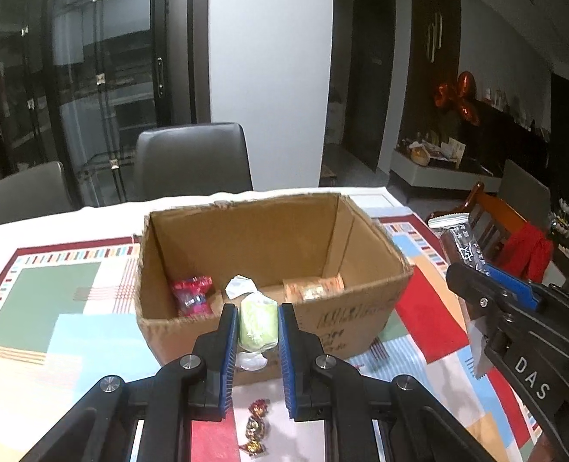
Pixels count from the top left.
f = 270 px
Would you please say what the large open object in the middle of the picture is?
It is an open brown cardboard box.

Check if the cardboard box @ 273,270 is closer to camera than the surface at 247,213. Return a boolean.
False

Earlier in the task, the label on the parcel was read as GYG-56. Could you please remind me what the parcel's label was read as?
It was GYG-56.

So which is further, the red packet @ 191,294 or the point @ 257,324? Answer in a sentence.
Comparing the red packet @ 191,294 with the point @ 257,324, the object at greater depth is the red packet.

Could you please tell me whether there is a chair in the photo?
Yes, there is at least one chair in the photo.

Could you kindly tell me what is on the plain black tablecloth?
The tablecloth is actually a multicoloured patchwork pattern rather than plain black, and an open box is standing on it.

